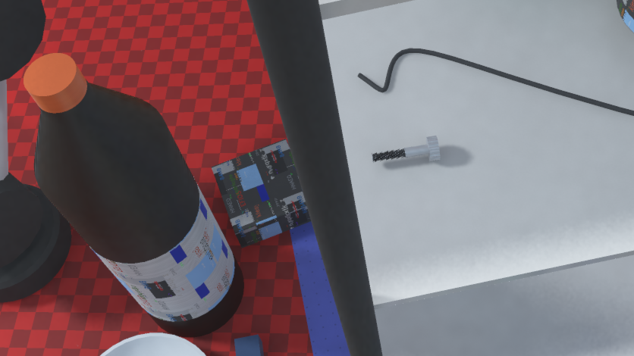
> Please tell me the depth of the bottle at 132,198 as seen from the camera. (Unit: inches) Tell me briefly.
Looking through the camera, the bottle at 132,198 is about 19.2 inches away.
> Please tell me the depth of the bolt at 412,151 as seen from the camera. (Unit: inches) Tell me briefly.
Looking through the camera, the bolt at 412,151 is about 18.1 inches away.
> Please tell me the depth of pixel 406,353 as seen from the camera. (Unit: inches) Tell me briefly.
Looking through the camera, pixel 406,353 is about 25.5 inches away.
